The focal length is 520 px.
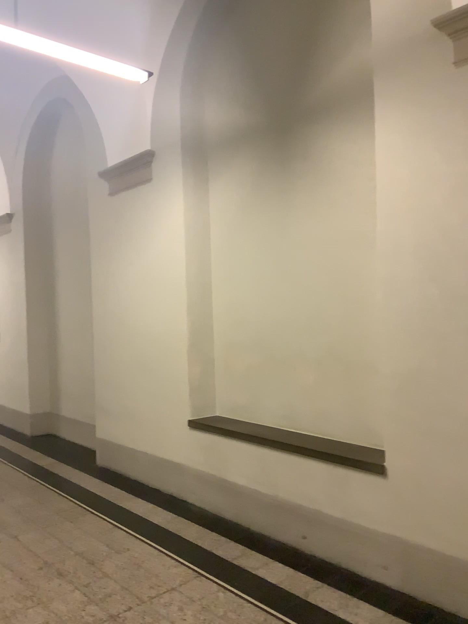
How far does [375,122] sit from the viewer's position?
2.97 meters

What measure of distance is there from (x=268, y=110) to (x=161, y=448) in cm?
300

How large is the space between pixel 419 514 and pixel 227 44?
372 centimetres

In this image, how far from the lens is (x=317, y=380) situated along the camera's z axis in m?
3.64

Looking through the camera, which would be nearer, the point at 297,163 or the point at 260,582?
the point at 260,582

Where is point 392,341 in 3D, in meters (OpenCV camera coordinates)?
(0.89, 0.20, 2.90)

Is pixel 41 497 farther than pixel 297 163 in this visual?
Yes

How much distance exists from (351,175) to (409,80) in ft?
2.37

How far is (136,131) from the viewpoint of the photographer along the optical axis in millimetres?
4840

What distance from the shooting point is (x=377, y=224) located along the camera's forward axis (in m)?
2.95

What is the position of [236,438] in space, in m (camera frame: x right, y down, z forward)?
(0.03, 1.00, 3.87)

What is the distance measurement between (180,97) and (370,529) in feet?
11.7

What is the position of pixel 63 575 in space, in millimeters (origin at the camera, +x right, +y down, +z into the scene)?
(-1020, 1624, 3107)

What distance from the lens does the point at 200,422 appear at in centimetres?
422

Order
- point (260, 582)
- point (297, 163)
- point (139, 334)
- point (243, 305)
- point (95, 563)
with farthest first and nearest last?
point (139, 334) → point (243, 305) → point (297, 163) → point (95, 563) → point (260, 582)

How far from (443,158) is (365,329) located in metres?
1.14

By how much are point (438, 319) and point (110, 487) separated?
3.32 m

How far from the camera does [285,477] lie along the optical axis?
3529mm

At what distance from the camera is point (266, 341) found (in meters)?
3.99

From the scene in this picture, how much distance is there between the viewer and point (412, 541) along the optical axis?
284cm

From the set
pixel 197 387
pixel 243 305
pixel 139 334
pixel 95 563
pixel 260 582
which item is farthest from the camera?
pixel 139 334

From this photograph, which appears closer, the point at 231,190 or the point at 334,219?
the point at 334,219

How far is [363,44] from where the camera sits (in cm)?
331
